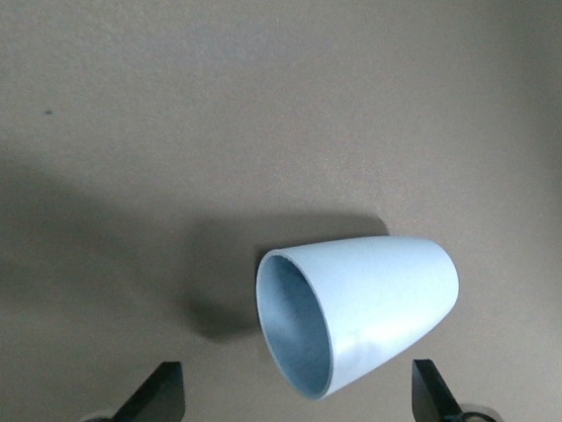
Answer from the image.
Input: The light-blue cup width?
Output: Roughly 2.8 inches.
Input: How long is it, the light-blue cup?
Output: Best guess, 5.0 inches.
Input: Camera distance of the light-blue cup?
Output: 7.4 inches or so.
